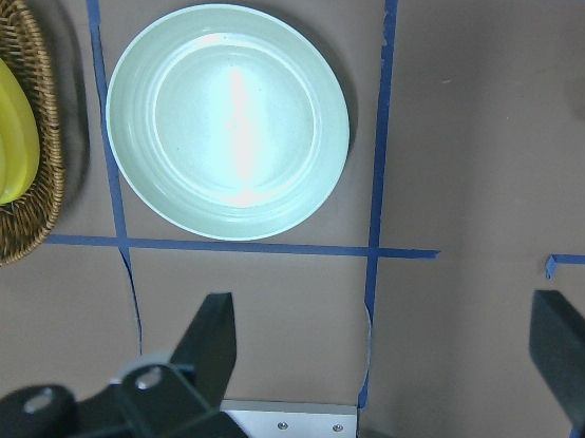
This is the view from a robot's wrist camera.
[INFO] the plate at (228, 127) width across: 19.6cm
